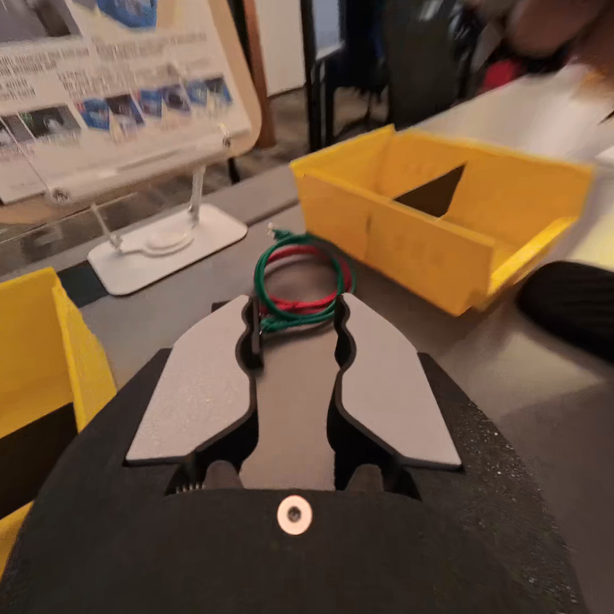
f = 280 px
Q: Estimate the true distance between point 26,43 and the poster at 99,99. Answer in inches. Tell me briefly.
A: Straight-line distance, point 26,43 to the poster at 99,99: 2.3 in.
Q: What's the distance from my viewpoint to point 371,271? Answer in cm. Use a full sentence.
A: Point 371,271 has a depth from the camera of 38.4 cm.
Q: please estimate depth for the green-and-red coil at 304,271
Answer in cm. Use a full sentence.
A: In this image, the depth of the green-and-red coil at 304,271 is roughly 39.3 cm.
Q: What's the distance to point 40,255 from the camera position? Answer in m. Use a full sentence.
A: The camera is separated from point 40,255 by 1.847 m.
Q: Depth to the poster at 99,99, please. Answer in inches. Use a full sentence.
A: Along the camera's viewing axis, the poster at 99,99 is 11.3 in out.
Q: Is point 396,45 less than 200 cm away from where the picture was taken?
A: Yes
